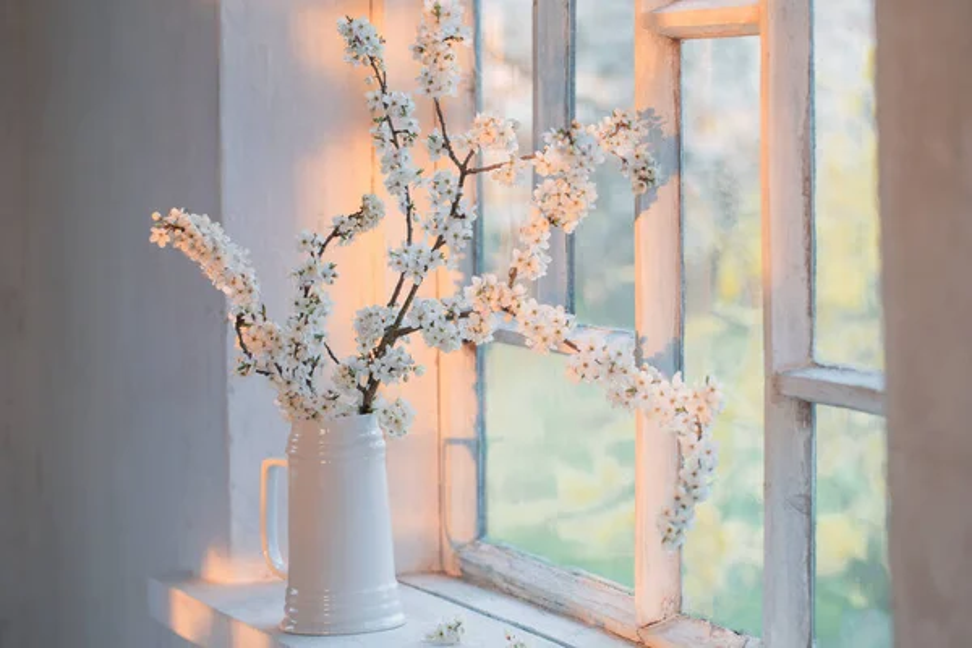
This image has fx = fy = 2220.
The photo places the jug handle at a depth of 2.30 m.
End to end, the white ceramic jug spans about 0.21 m.
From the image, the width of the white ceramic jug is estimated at 0.13 m.
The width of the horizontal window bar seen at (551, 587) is 0.04 m.
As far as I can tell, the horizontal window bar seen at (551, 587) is 2.26 m from the camera.
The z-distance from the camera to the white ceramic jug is 2.16 m.
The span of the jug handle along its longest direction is 0.12 m.
